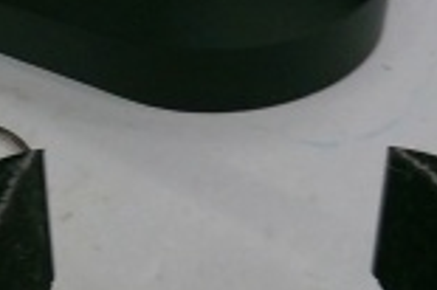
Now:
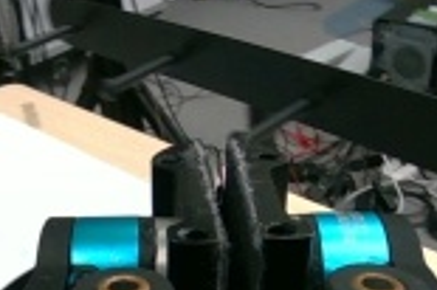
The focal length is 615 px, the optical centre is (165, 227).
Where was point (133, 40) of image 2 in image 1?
out of view
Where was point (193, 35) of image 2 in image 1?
out of view
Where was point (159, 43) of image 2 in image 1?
out of view
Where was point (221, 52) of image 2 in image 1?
out of view
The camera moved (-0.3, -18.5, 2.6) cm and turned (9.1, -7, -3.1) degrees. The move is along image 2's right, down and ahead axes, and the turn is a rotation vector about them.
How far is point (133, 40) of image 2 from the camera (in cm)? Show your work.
Same point in image 1: out of view, so can't triangulate
Depth ≈ 27.1 cm
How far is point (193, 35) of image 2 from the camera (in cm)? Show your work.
Same point in image 1: out of view, so can't triangulate
Depth ≈ 24.7 cm
